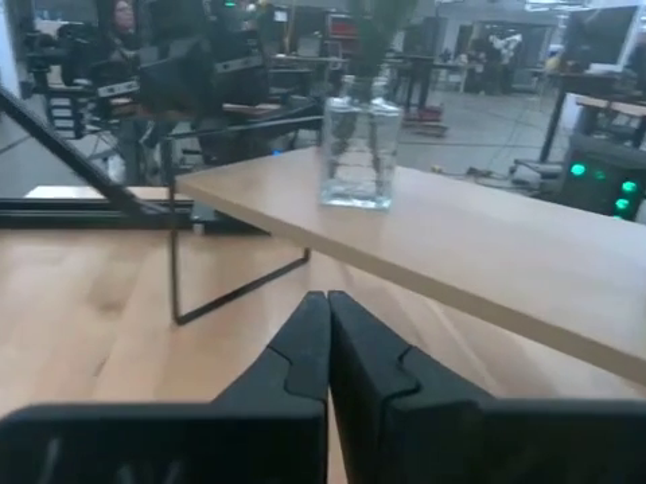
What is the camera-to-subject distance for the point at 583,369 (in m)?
0.41

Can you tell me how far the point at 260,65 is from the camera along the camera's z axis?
44.7 cm

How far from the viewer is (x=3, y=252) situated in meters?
0.49

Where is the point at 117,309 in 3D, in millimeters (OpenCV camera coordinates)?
(-202, 67, 413)

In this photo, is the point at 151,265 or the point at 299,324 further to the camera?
the point at 151,265

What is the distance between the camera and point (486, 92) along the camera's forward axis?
3.95 metres

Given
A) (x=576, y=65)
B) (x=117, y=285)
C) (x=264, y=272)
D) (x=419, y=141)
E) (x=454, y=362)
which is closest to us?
(x=454, y=362)

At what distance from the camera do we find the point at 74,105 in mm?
1724

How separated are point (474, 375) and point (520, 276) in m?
0.17

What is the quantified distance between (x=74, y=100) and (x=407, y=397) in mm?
2059

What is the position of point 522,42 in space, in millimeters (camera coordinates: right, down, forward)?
(1638, -1647, 3696)

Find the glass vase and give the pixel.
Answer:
(361, 148)

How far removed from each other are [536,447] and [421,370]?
32mm

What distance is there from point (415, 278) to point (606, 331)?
86mm

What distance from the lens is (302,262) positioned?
539mm

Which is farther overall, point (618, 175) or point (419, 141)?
point (419, 141)

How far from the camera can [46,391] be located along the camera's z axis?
31.1 centimetres

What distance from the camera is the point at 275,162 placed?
1.367 ft
